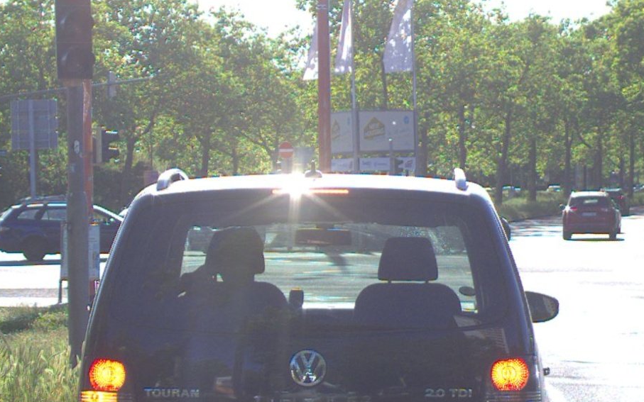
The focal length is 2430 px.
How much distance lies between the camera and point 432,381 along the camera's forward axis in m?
7.96

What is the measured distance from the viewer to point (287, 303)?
31.8 ft

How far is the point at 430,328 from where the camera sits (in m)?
8.07

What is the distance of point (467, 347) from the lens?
312 inches

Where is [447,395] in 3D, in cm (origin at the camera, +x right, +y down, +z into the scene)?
(42, 64, 806)

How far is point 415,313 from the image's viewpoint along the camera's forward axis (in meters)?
8.03

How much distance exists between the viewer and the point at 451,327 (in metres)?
9.64

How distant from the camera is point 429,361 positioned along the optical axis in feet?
26.1

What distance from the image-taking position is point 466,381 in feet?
26.3

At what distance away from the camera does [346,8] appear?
79.5m
